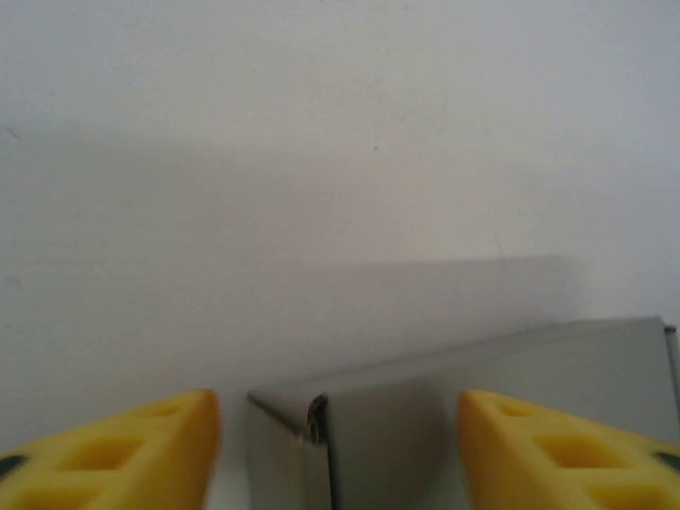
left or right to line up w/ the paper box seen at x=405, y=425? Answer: right
